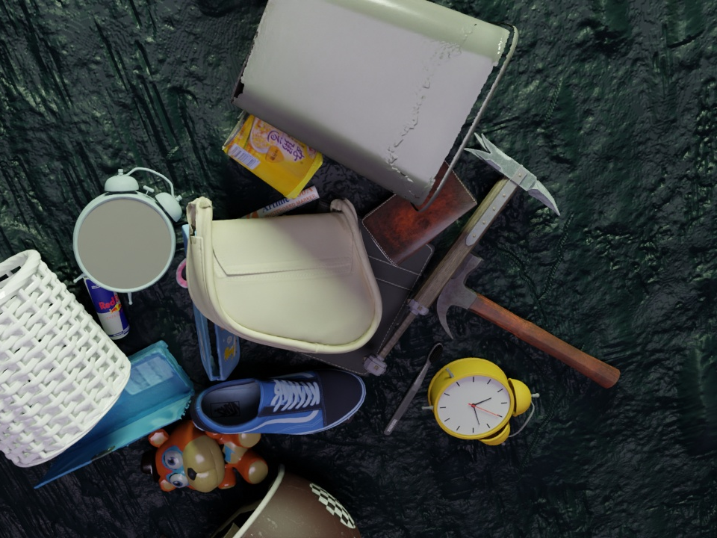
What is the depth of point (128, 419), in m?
0.868
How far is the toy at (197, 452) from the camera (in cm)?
96.3
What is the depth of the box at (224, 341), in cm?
86.0
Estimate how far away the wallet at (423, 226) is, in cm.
81.7
